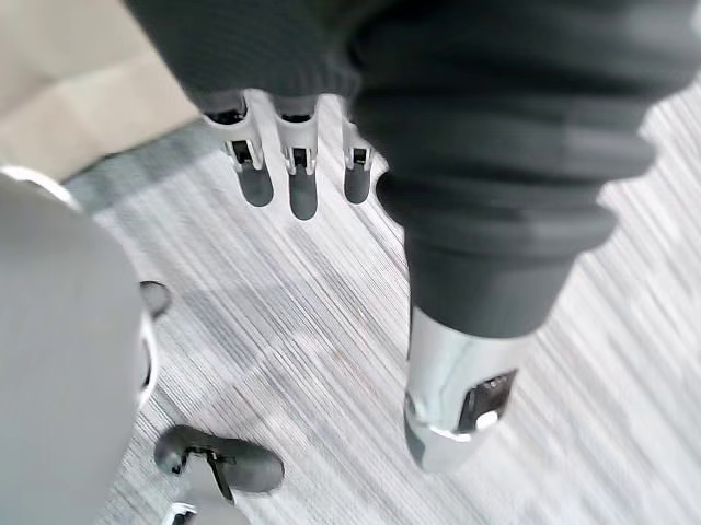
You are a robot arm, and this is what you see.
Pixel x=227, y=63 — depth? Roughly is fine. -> Approx. 9 centimetres.
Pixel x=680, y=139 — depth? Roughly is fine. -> Approx. 92 centimetres.
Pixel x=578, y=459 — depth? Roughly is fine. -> Approx. 66 centimetres.
